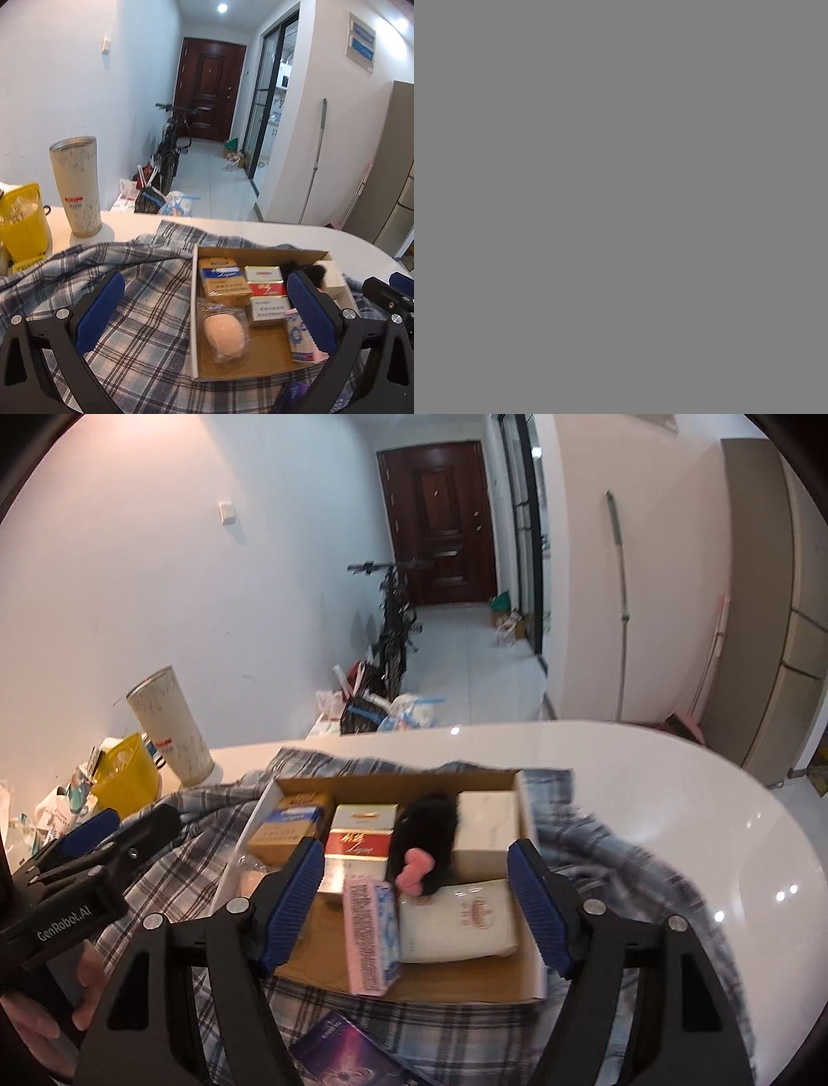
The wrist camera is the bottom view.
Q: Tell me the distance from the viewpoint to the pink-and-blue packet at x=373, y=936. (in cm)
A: 15.7 cm
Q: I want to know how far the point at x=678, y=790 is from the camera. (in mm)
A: 265 mm
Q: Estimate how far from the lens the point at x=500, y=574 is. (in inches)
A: 121.5 in
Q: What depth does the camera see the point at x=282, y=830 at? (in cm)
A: 24.6 cm
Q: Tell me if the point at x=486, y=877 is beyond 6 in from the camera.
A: yes
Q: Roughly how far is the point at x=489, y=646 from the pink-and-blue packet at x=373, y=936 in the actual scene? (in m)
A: 2.629 m
